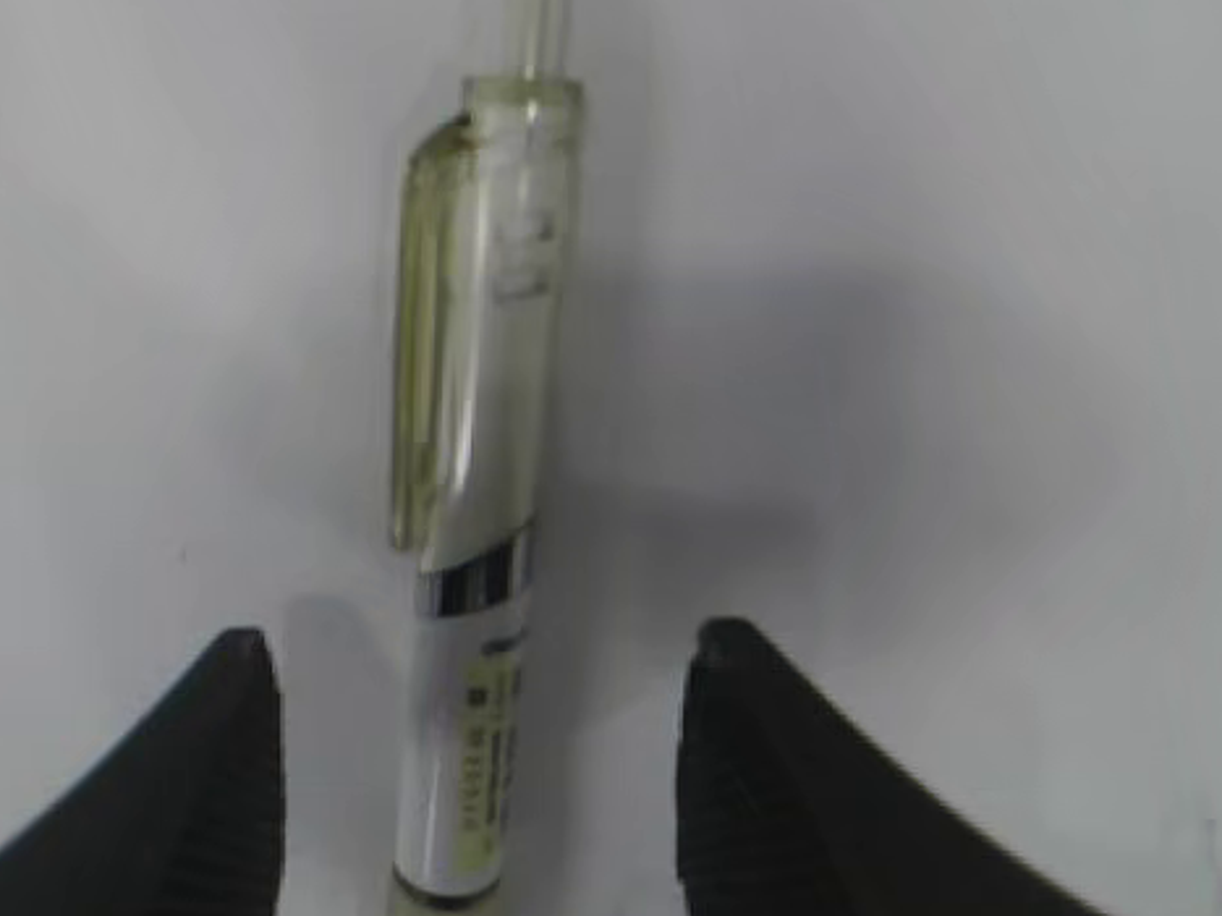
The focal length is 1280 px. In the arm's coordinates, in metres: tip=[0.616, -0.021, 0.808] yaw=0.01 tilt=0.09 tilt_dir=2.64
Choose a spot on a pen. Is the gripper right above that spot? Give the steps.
Pen: at (480, 574)
Spot straight below the gripper: (474, 626)
Error right in the picture ≈ 0.000 m
Error up in the picture ≈ 0.005 m
Picture right, in the arm's axes = (cos(yaw), sin(yaw)) = (cos(0.01), sin(0.01)) = (1.000, 0.010)
Picture up, in the arm's axes = (-sin(yaw), cos(yaw)) = (-0.010, 1.000)
Move = error right × picture right + error up × picture up = 0.000 × (1.000, 0.010) + 0.005 × (-0.010, 1.000) = (0.000, 0.005) m
Goal = tip + move = (0.616, -0.021) + (0.000, 0.005) = (0.616, -0.016) m
Length of the move = √(0.000² + 0.005²) = 0.005 m
Lined up (within 0.02 m)? 0.005 < 0.02, so yes
